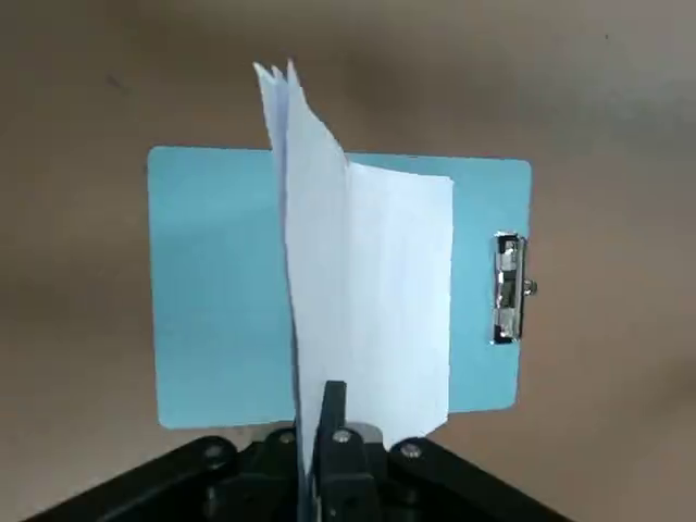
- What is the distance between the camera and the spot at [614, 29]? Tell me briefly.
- 35.8 cm.
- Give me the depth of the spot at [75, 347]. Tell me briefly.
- Somewhere near 32.1 cm.
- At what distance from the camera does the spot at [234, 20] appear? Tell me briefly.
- Roughly 31.0 cm from the viewpoint.
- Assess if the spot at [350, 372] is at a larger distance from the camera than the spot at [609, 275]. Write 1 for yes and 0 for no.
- 0
